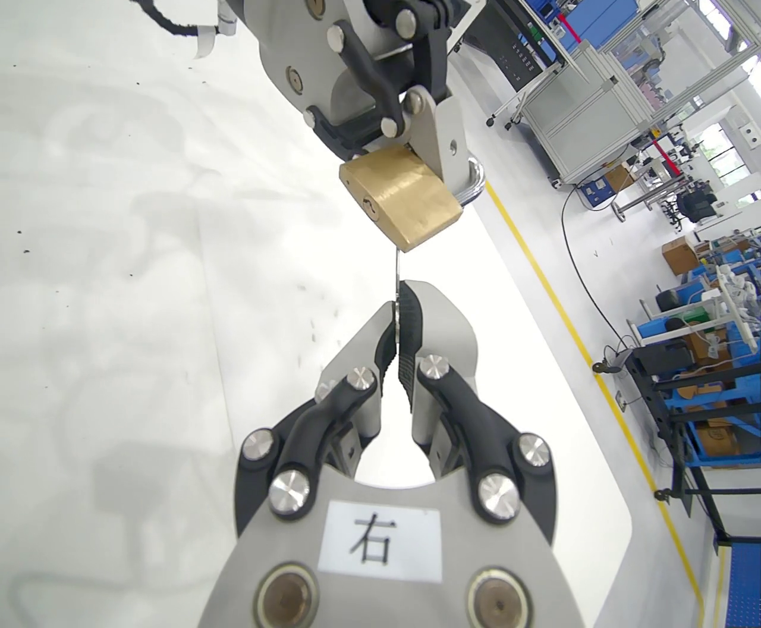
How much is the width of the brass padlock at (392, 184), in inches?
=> Best guess: 1.3in.
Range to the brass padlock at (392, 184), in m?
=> The depth is 0.115m.
